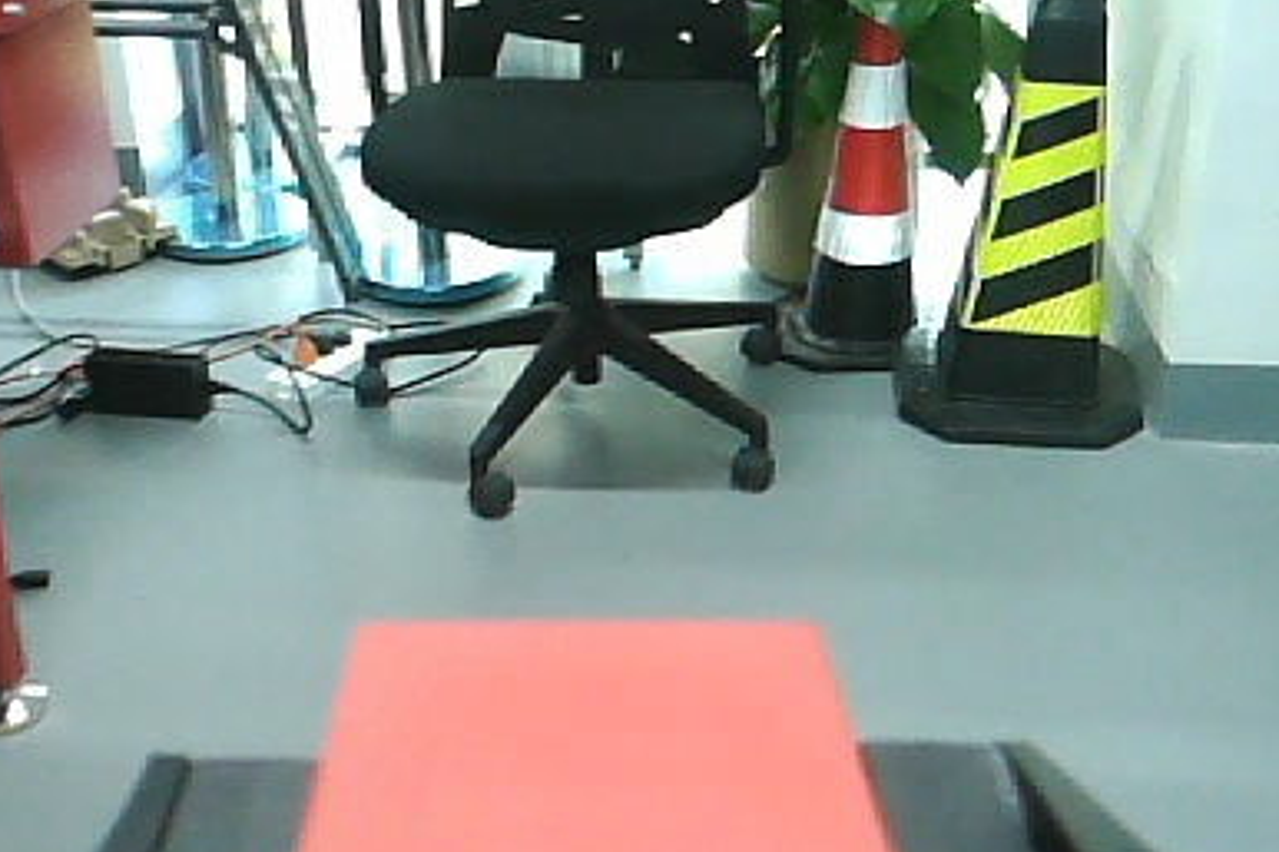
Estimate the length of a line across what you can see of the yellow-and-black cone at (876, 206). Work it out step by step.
Real size ~ 42.0 cm
Opposite edges: (834, 366), (907, 94)
Apparent size = sqrt((907 - 834)**2 + (366 - 94)**2) = 282 px
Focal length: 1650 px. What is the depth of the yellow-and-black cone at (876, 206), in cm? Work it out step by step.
Distance from the camera = focal length * real size / apparent size = 1650 * 42.0 / 282 = 245.7 cm
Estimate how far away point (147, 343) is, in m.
2.69
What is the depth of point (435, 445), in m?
2.32
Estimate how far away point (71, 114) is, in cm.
192.0
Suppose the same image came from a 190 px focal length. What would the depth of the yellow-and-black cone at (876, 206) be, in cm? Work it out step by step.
Distance from the camera = focal length * real size / apparent size = 190 * 42.0 / 282 = 28.3 cm
